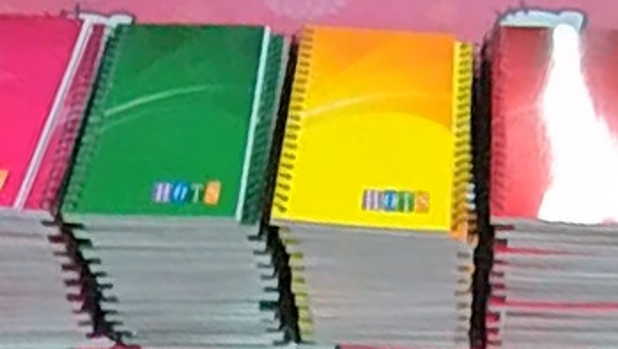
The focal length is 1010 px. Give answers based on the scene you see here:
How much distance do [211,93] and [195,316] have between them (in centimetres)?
11.4

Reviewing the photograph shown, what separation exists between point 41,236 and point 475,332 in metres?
0.22

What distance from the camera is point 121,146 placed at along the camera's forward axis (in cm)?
48.7

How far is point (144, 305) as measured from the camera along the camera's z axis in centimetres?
51.4

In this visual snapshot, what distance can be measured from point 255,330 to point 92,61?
0.537 feet

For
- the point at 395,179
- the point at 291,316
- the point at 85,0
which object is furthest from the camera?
the point at 85,0

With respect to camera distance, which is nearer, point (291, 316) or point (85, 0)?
point (291, 316)

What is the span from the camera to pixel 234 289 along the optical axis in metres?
0.50

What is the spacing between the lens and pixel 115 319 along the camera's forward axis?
1.724 feet

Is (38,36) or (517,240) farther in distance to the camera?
(38,36)

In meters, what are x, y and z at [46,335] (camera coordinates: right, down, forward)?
(-0.139, 0.086, 0.541)

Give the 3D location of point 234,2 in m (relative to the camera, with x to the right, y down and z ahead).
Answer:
(-0.053, -0.123, 0.731)

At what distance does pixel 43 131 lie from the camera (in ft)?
1.64

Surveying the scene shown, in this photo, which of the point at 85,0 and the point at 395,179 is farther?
the point at 85,0

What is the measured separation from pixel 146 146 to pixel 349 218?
0.346 feet

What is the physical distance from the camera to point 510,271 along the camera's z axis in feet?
1.59

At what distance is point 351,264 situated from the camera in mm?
482

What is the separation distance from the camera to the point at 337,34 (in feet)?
1.76

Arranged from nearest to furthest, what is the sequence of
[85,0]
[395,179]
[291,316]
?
[395,179] < [291,316] < [85,0]

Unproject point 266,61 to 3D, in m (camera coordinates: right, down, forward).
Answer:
(-0.022, -0.059, 0.526)

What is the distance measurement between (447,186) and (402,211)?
24 millimetres

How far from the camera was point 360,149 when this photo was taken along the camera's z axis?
1.577ft

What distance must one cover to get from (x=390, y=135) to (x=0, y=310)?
0.22m
